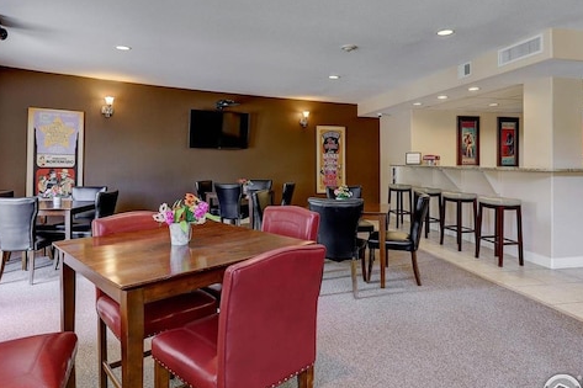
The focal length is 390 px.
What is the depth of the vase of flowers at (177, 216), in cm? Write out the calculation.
Edge pixels: (206, 202), (172, 245)
Physical span ≈ 28.2 cm
Apparent span = √((206 − 172)² + (245 − 202)²) = 55 px
Distance from the camera = focal length × physical span ÷ apparent span = 390 × 28.2 ÷ 55 = 200.0 cm
